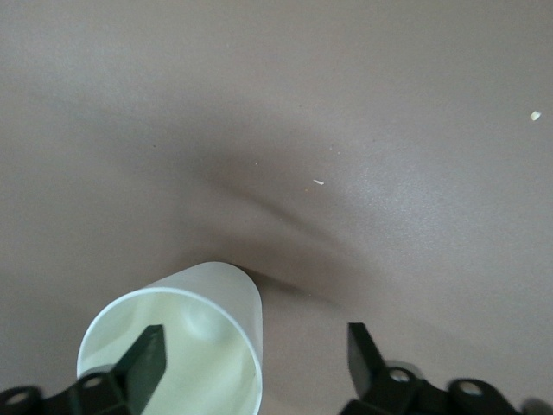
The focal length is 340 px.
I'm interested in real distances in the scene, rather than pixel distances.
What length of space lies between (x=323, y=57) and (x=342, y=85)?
19mm

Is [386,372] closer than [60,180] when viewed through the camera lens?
Yes

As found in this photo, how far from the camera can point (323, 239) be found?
0.663 feet

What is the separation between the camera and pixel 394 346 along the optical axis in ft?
0.671

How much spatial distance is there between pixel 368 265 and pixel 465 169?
7.9 centimetres

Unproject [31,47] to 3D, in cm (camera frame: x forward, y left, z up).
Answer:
(20.6, 15.4, 10.0)

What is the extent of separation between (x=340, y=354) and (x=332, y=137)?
134 mm

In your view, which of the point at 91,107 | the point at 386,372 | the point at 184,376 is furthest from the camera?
the point at 91,107

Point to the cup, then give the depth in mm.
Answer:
(203, 363), 197 mm

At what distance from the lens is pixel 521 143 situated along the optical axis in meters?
0.188

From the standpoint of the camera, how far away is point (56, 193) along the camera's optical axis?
21.3cm

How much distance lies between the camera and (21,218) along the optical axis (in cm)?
21.7

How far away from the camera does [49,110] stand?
0.685 feet

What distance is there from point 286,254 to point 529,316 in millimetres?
149

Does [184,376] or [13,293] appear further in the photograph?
[13,293]

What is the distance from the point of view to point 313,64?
0.194 m

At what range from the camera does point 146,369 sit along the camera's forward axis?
0.428 ft

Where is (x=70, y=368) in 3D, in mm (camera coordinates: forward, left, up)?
(223, 141, -108)
